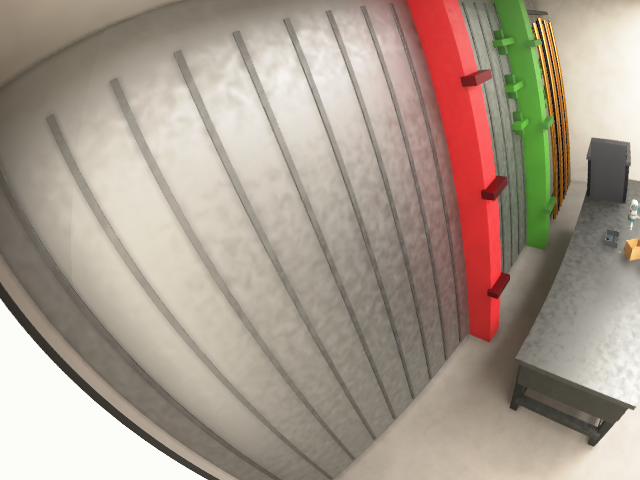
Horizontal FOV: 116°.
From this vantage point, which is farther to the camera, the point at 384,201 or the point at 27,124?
the point at 384,201

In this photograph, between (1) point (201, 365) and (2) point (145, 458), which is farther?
(1) point (201, 365)

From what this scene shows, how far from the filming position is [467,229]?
2190 mm

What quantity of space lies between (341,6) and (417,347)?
90.53 inches

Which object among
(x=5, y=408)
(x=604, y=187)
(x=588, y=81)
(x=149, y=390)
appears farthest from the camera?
(x=588, y=81)

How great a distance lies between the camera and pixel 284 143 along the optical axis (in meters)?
1.242

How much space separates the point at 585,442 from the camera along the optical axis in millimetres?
1441

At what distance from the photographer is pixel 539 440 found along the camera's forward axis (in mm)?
1673

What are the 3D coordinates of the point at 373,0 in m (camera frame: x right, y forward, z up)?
(0.288, 1.350, 1.289)

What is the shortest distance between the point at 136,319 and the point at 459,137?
78.80 inches

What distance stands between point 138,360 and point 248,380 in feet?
1.780

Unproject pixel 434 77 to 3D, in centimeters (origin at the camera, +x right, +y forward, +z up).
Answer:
(70.4, 168.4, 99.8)

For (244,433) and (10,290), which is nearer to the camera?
(10,290)

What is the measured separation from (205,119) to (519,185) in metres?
3.279

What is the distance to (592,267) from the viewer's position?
73.39 inches

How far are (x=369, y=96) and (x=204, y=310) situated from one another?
126.3cm

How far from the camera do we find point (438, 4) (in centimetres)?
134.1

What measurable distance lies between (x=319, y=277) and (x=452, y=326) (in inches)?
66.21

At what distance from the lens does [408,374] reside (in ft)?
7.420

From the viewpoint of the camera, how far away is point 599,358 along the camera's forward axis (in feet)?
4.304

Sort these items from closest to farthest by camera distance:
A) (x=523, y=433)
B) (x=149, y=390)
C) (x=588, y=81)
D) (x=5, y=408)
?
(x=5, y=408)
(x=149, y=390)
(x=523, y=433)
(x=588, y=81)

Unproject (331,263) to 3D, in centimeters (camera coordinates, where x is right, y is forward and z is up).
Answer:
(5.6, 152.8, -11.4)

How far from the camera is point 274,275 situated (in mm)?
1361
